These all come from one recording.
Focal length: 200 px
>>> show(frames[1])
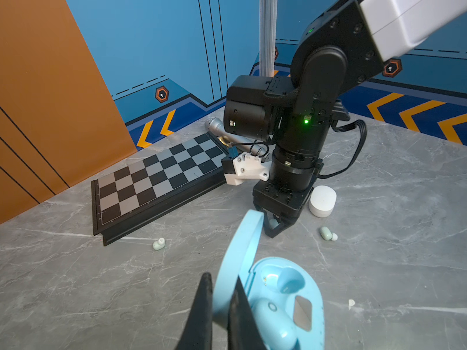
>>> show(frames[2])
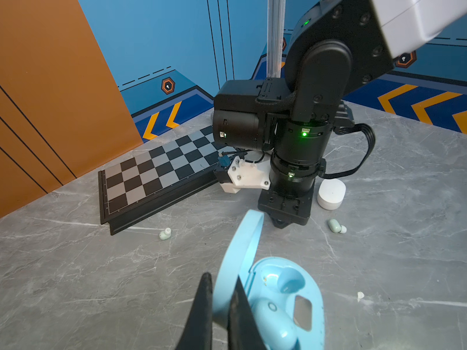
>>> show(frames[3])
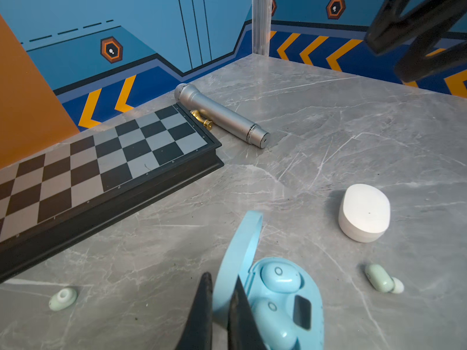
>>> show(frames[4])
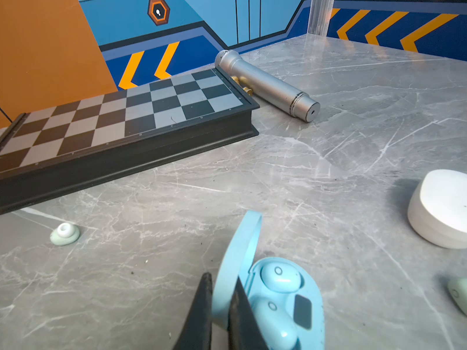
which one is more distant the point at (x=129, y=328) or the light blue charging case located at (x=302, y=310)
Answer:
point at (x=129, y=328)
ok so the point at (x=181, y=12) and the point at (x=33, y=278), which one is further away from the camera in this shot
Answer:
point at (x=181, y=12)
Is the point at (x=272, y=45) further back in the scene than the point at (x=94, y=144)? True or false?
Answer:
true
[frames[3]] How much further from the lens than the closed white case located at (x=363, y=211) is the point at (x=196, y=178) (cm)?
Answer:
7.6
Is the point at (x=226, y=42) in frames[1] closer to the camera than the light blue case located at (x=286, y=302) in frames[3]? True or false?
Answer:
false
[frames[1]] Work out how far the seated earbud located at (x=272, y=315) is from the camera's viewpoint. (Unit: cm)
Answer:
8.9
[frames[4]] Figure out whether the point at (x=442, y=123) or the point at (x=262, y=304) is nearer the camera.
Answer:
point at (x=262, y=304)
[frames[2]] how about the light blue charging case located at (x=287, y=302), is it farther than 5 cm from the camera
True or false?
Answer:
true
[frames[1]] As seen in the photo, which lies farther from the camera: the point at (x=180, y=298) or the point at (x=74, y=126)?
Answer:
point at (x=74, y=126)
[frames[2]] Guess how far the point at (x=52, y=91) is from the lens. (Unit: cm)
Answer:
40.8
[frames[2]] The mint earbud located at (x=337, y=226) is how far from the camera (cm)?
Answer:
33.4
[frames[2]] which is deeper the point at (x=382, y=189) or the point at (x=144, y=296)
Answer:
point at (x=382, y=189)
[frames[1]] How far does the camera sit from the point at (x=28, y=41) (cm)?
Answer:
35.2
